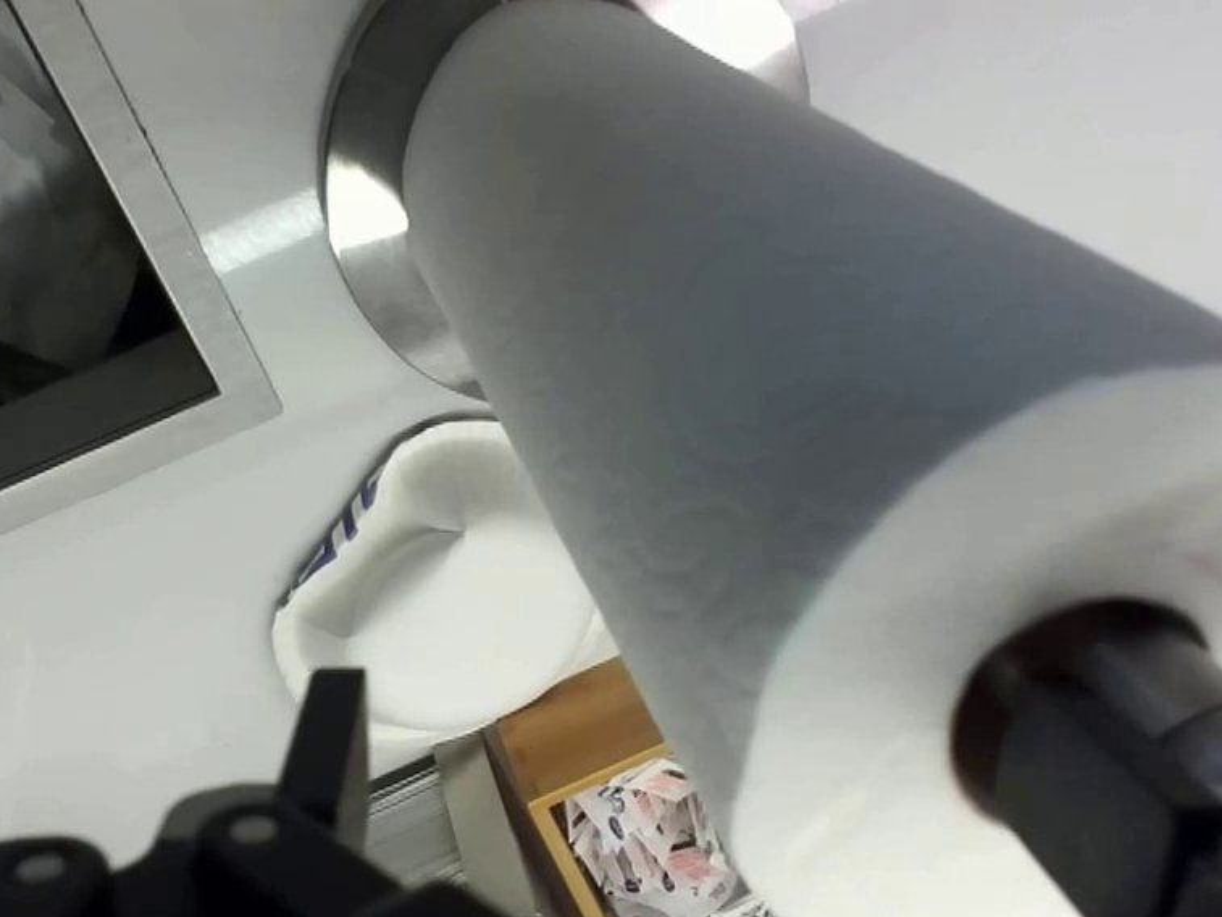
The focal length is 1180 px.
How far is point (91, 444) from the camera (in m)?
0.435
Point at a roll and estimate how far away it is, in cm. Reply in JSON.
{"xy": [791, 372], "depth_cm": 17.2}
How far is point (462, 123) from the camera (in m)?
0.331
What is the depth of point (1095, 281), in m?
0.166
